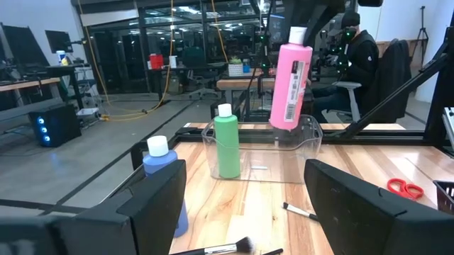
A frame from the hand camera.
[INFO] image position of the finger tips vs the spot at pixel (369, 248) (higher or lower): higher
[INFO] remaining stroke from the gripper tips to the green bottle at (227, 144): 34.7 centimetres
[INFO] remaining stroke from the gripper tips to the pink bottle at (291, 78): 26.7 centimetres
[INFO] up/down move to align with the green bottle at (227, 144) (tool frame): 14.0 centimetres down
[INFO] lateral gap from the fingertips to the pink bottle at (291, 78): 8.6 centimetres right
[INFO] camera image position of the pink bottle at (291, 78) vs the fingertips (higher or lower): higher
